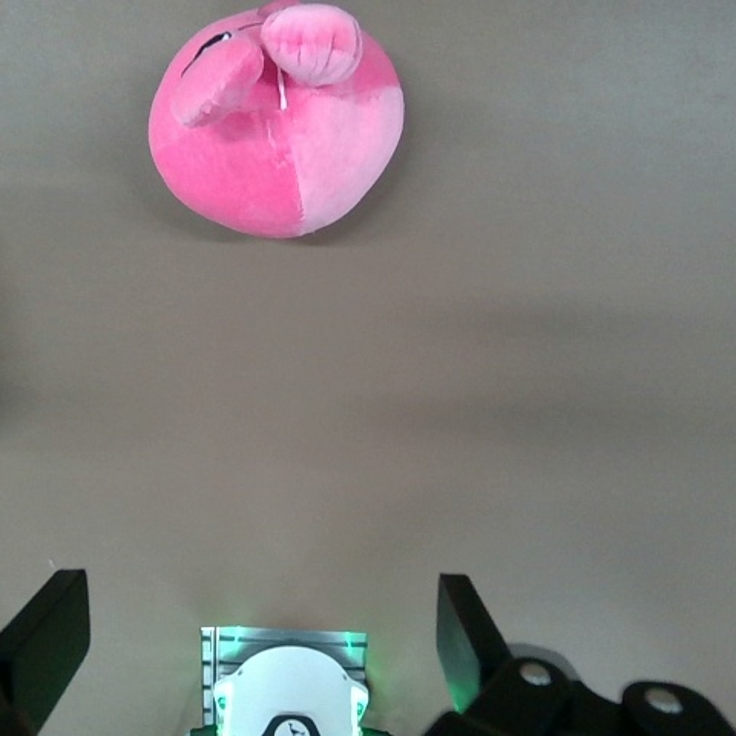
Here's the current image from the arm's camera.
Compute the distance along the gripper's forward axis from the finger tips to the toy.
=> Approx. 23.3 cm
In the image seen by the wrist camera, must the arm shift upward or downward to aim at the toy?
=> Up
